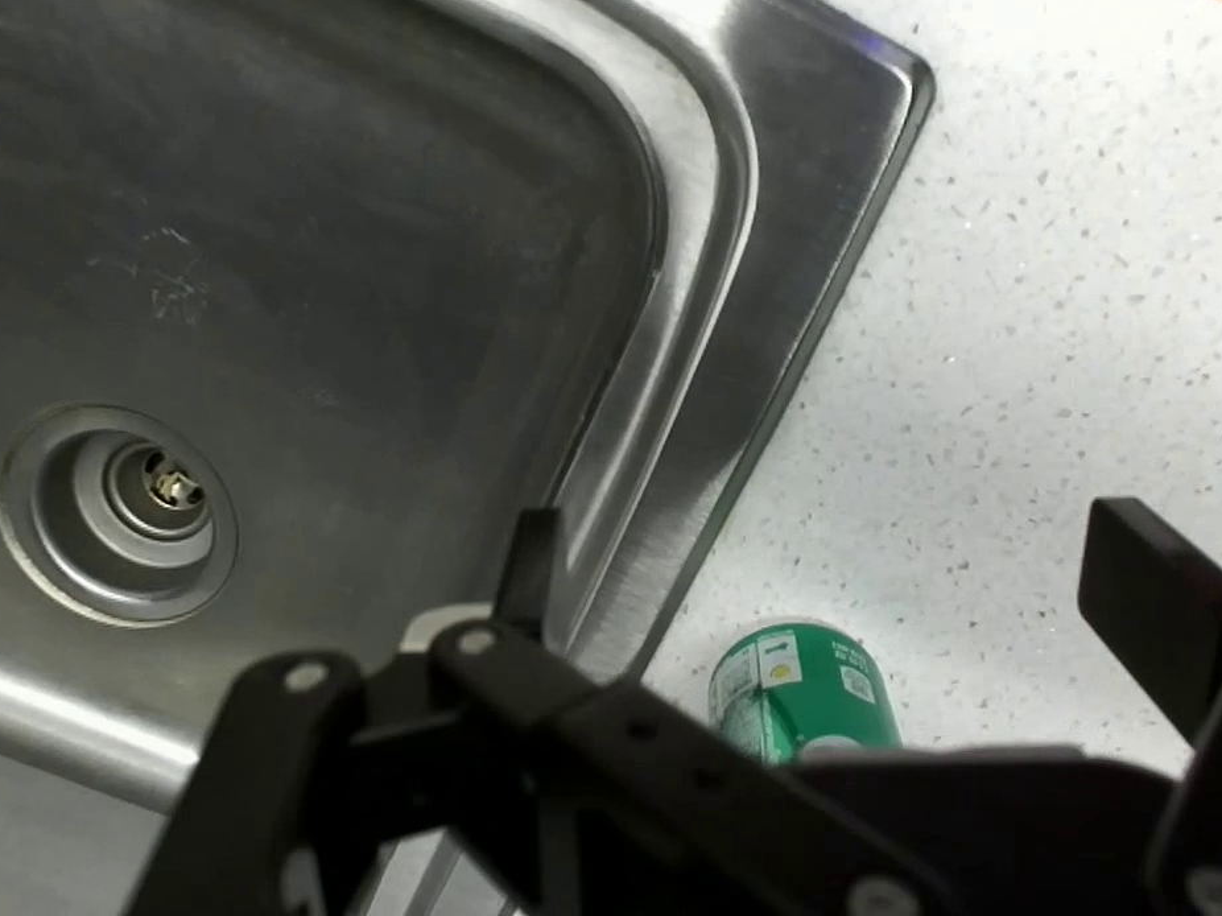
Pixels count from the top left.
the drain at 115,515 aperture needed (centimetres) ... 11.1
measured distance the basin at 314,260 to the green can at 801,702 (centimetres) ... 26.3
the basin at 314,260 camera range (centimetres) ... 40.0
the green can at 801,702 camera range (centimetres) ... 28.8
